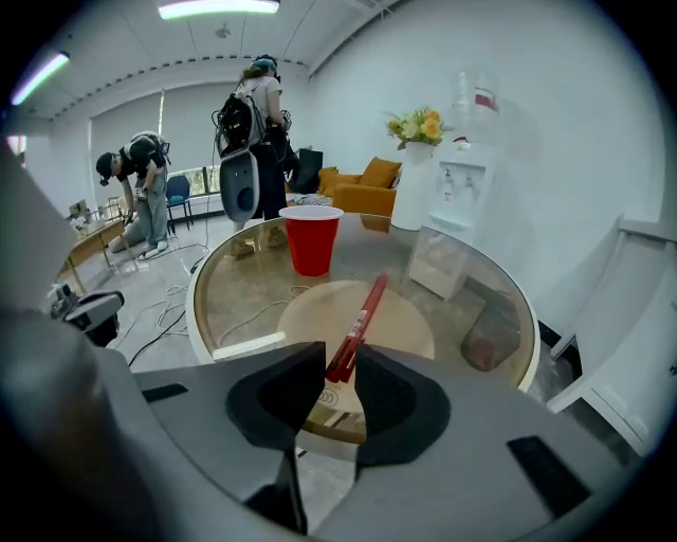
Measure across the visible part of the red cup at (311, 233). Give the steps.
True size: about 9.2 cm
Edge pixels: (311, 205), (311, 275)
Apparent size = 275 - 205 = 70 px
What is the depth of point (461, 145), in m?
0.556
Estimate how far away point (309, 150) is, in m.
2.192
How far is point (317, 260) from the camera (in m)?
0.202
